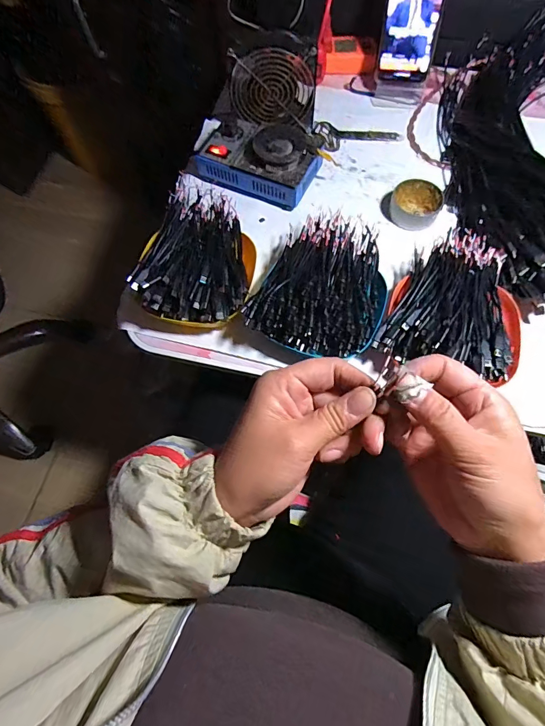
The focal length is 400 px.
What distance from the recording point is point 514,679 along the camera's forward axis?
0.233 meters

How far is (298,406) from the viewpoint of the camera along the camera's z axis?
0.257m

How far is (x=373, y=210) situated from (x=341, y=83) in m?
0.266

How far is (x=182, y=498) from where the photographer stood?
248 millimetres

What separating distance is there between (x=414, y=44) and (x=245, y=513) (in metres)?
0.669

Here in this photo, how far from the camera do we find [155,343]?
47.6 centimetres

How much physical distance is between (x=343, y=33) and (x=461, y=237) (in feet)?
1.428

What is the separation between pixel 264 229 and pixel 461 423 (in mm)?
380

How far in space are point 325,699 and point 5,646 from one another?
170mm

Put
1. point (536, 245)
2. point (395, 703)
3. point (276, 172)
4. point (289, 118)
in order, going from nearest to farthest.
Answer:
point (395, 703), point (536, 245), point (276, 172), point (289, 118)

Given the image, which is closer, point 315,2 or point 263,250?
point 263,250

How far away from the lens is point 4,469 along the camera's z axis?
1005 mm

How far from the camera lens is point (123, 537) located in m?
0.235

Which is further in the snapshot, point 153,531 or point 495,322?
point 495,322

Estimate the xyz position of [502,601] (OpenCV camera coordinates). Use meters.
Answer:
(0.136, 0.142, 0.237)

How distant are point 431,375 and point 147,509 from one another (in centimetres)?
19.2

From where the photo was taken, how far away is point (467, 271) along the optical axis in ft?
1.377

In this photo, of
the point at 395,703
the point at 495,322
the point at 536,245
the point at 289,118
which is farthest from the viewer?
the point at 289,118

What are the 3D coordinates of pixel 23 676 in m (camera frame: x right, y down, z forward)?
(-0.123, 0.155, 0.198)

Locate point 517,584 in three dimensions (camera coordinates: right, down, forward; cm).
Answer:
(14.0, 12.6, 22.8)

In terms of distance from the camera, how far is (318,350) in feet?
1.466

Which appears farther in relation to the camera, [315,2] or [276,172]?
[315,2]

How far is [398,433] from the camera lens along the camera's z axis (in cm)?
25.6
